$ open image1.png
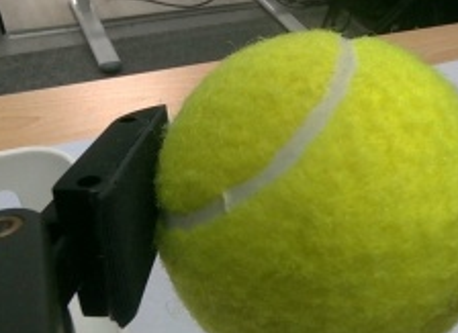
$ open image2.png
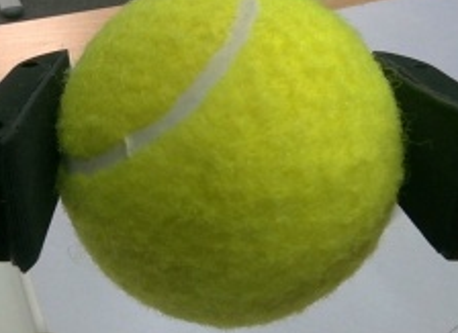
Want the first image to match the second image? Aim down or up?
down
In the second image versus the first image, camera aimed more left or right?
right
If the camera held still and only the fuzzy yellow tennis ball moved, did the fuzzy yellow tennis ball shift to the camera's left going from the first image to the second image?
yes
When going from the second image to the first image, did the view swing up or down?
up
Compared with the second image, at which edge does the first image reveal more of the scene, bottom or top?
top
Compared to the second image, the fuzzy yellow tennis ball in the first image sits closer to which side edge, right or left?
right
